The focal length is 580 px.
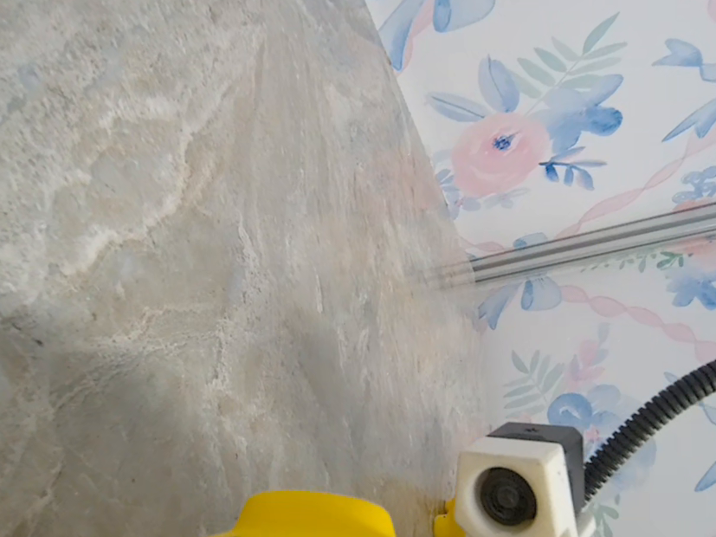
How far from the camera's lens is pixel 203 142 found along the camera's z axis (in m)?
0.237

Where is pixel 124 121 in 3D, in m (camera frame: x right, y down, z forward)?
(-0.077, -0.044, 0.192)

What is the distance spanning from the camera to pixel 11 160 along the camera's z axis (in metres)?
0.144

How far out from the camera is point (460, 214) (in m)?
0.879

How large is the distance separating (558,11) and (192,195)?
52.4cm

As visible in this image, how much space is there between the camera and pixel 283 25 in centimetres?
34.6

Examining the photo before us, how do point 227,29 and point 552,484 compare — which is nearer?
point 552,484

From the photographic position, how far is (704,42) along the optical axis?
0.670 metres

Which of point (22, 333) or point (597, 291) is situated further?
point (597, 291)

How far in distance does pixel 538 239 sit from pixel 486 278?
0.312ft

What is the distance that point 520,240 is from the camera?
0.939 metres

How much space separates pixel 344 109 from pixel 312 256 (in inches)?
5.84

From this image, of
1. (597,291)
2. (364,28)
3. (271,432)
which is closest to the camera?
(271,432)

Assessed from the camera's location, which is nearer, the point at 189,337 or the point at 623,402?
the point at 189,337

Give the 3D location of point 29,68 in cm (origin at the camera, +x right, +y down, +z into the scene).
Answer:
(-8.9, -4.9, 15.8)

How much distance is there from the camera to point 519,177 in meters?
0.826

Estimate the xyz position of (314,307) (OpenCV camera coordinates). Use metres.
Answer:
(-0.025, 0.021, 0.312)

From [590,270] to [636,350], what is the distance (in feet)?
0.443

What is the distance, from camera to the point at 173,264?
0.656 feet

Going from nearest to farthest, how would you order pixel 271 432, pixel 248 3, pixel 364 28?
1. pixel 271 432
2. pixel 248 3
3. pixel 364 28

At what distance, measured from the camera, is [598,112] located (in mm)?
741

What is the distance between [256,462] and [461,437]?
1.456ft

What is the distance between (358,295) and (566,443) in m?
0.197
